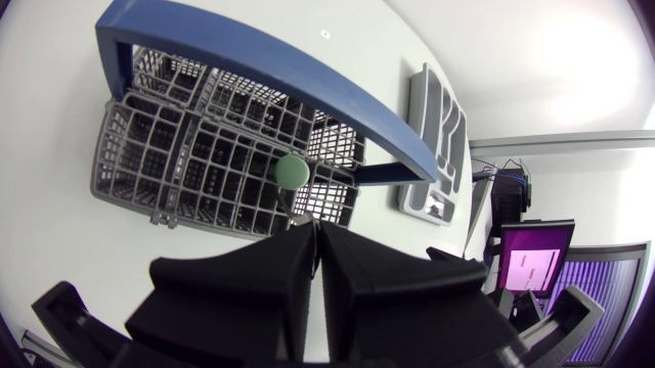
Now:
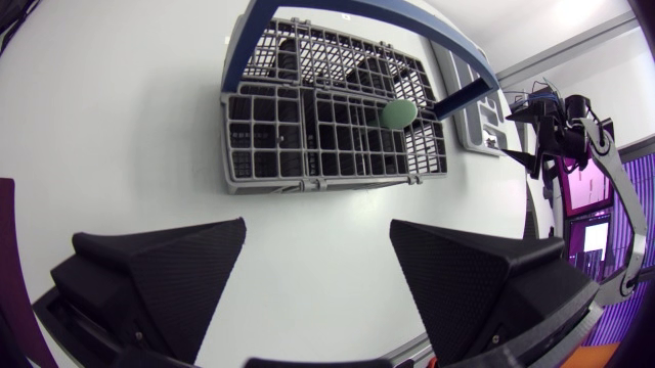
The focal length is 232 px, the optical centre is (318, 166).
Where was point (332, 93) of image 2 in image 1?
[220, 126]
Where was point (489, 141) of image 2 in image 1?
[433, 208]
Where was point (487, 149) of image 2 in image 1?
[427, 216]
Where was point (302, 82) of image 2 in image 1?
[191, 105]
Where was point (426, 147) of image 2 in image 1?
[321, 214]
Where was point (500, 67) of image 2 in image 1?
[478, 136]
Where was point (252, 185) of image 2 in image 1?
[108, 201]
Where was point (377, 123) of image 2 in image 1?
[263, 173]
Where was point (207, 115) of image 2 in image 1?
hidden
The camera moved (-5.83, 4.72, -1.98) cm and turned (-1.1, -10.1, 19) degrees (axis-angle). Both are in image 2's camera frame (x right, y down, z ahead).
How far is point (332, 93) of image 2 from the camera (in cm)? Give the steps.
In image 1: (220, 126)
Lens distortion: too large to triangulate
Depth by eye ≈ 17.9 cm
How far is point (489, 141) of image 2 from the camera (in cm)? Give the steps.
In image 1: (433, 208)
Lens distortion: too large to triangulate
Depth by eye ≈ 50.1 cm
